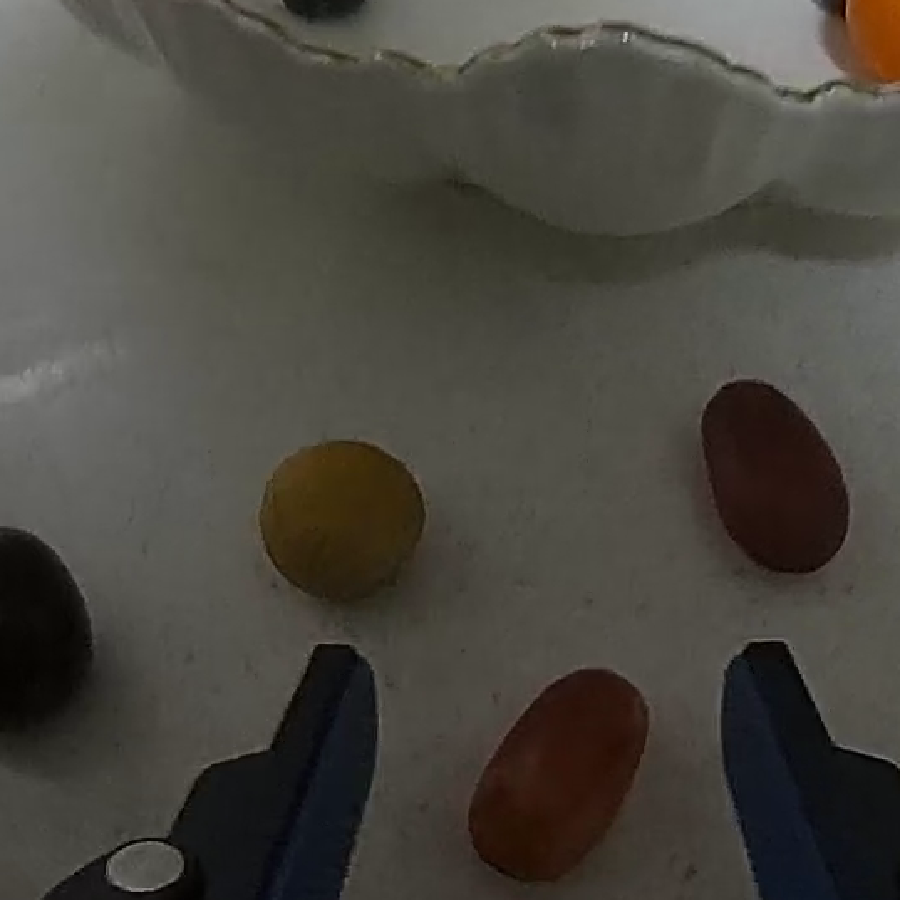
- Pushed sideways the long way to the frame's border, which border does the dark red oval fruit at (780, 491) hit, right or left?
[A] right
[B] left
- B
- If this photo were flipped vertically, which side would the dark red oval fruit at (780, 491) be on, right or left?
[A] left
[B] right
- B
- Trimming one side off the image so that the part of the white scalloped bowl at (620, 59) is cut out, which side goes, the right or left?
[A] right
[B] left
- A
